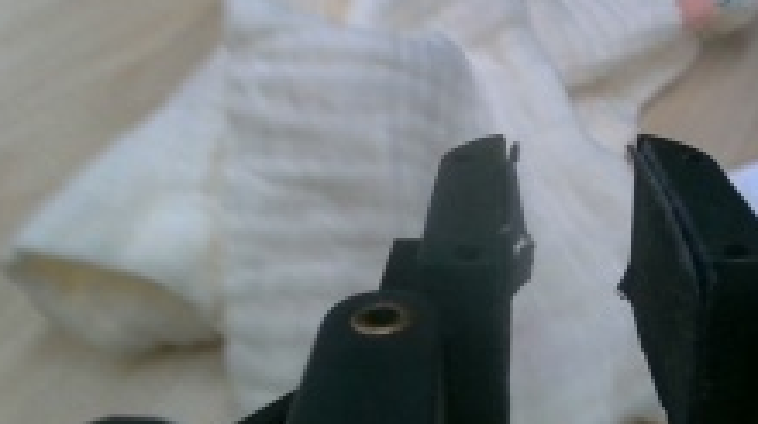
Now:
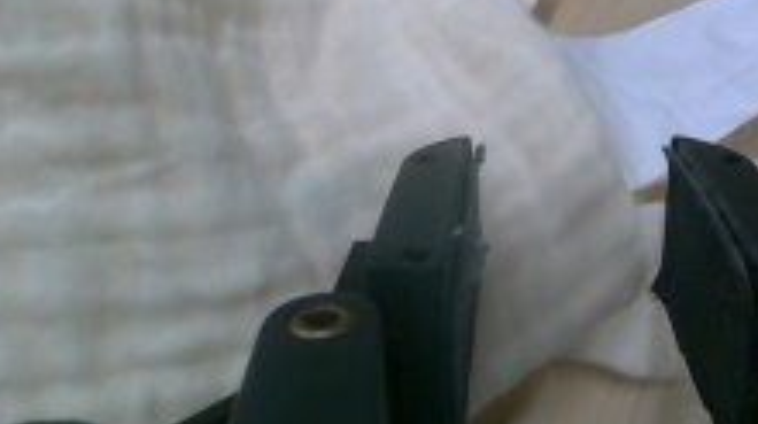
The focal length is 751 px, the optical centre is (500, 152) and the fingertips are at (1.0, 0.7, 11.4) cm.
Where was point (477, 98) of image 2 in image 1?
[591, 224]
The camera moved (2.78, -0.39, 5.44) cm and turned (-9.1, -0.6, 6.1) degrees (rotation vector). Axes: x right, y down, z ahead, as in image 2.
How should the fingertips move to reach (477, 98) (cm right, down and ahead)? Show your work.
Same point in image 1: (591, 224)
Lens distortion: small
Corrected for the turn = (591, 224) rotated by (9.1, 0.6, -6.1) degrees = (600, 94)
Shift in x = 600 − 477 = 123 px
Pixels from centre = 600 − 500 = 100 px
Depth = (focal length × move right − pixels from centre × move ahead) / shift = (751 × 2.78 − 100 × 5.44) / 123 = (2087.78 − 544) / 123 = 1543.78 / 123 = 12.6 cm
Right of the camera = (x − centre x) × depth / focal length = (477 − 500) × 12.6 / 751 = -0.4 cm
Down from the camera = (y − centre y) × depth / focal length = (98 − 152) × 12.6 / 751 = -0.9 cm
From the fingertips = (right, down, depth) − fingertips = (-0.4, -0.9, 12.6) − (1.0, 0.7, 11.4) = (-1.4, -1.6, 1.2) cm
Between the fingers? no
